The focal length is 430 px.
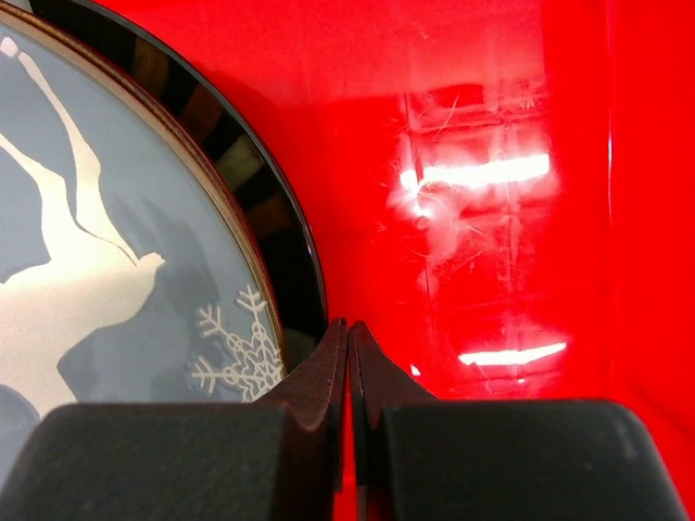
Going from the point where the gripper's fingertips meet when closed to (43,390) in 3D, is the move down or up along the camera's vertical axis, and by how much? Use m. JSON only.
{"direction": "down", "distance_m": 0.020}

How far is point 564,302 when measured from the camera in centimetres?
19.5

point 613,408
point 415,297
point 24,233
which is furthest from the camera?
point 415,297

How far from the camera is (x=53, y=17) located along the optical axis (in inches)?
4.83

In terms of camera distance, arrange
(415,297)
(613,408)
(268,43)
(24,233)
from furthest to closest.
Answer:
(415,297) > (268,43) > (24,233) > (613,408)

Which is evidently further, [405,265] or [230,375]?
[405,265]

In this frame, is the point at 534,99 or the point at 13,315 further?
the point at 534,99

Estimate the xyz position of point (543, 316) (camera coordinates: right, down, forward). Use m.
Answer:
(0.087, 0.023, 0.197)

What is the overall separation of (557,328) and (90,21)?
213 mm

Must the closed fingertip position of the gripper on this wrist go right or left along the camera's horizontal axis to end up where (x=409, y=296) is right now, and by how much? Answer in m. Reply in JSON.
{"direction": "right", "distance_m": 0.028}

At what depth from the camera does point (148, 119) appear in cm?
11.6

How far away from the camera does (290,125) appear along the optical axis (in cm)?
18.1

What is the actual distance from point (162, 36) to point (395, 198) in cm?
11.7

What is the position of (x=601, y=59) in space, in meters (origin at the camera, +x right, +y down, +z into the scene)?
(0.099, -0.083, 0.170)

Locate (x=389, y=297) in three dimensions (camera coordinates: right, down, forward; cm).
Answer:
(1.6, 1.5, 19.8)

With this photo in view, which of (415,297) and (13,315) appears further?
(415,297)

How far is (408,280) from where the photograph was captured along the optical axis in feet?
0.642

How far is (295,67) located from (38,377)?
14.7 cm

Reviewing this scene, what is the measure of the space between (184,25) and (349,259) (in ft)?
0.390

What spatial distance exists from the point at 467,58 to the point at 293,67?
0.071m

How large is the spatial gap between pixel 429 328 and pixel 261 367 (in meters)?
0.094

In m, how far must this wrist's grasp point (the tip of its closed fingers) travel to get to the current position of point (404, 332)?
0.060

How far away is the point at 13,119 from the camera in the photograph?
0.385ft

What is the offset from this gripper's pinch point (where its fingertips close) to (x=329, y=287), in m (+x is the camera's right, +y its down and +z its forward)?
(-0.009, -0.012, 0.049)

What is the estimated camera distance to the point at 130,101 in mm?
114

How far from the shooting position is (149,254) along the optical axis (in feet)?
0.420

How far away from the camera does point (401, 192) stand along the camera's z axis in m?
0.186
